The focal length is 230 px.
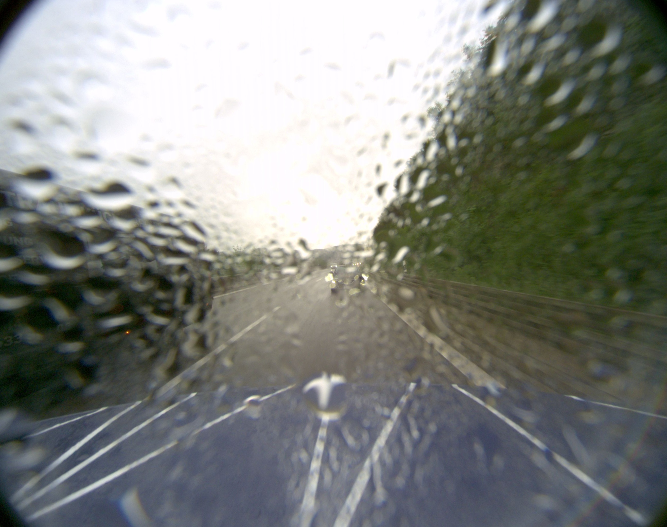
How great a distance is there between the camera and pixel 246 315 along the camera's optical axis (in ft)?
26.0

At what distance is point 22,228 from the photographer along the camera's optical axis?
242 centimetres

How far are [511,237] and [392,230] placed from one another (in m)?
40.8

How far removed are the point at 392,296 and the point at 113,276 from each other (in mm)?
9641

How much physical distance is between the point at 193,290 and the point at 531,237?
901 cm

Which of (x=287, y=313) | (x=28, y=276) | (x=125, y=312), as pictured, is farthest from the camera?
(x=287, y=313)

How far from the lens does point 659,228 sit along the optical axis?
351cm

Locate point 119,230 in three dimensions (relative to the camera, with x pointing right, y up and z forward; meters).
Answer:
(-3.26, 0.53, 3.54)

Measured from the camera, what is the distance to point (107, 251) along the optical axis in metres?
3.27

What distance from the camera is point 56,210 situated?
2687 mm

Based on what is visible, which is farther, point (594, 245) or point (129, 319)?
point (594, 245)

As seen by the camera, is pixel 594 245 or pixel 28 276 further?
pixel 594 245

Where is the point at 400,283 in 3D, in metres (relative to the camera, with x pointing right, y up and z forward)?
(3.56, -0.94, 12.76)

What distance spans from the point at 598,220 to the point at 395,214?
4872 centimetres

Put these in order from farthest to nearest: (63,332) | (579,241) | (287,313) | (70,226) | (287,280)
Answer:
(287,280) → (287,313) → (579,241) → (70,226) → (63,332)

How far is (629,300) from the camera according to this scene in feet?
13.1

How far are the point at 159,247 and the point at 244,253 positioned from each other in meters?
38.8

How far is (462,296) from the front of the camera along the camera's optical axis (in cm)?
616

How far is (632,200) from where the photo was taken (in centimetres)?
482

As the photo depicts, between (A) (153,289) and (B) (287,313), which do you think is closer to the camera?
(A) (153,289)

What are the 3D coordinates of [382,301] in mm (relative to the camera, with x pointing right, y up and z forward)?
(1977, -1485, 9724)

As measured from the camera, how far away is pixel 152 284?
393cm

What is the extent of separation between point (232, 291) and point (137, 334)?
1185cm
